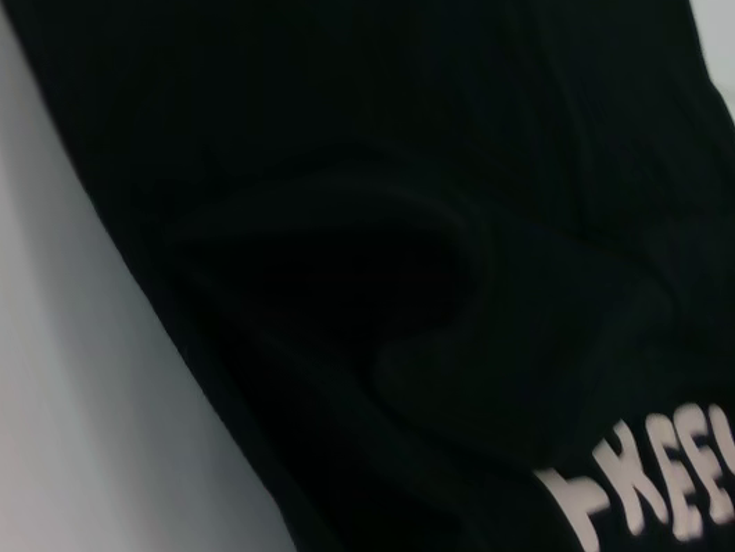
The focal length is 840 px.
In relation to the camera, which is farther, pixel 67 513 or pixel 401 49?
pixel 401 49

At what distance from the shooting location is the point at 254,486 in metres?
0.246

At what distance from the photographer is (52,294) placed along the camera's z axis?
226 mm

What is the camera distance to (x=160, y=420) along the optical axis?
233 mm

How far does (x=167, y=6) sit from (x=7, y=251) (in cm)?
11.6

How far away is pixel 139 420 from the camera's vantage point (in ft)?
0.751

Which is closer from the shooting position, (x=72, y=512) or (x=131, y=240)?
(x=72, y=512)

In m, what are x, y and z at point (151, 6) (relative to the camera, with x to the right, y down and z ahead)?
(-0.073, -0.092, 0.290)

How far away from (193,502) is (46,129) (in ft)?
0.377

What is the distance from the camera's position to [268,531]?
0.797 feet

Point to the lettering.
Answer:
[680,487]

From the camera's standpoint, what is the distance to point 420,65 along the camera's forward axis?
0.386m

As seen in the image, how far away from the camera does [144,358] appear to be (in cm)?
23.7

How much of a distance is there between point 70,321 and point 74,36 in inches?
3.75

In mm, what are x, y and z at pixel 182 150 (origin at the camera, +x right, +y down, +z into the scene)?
(-61, -41, 279)

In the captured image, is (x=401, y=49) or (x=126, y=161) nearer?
(x=126, y=161)

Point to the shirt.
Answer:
(436, 233)

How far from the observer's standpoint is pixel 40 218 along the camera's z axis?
232 millimetres
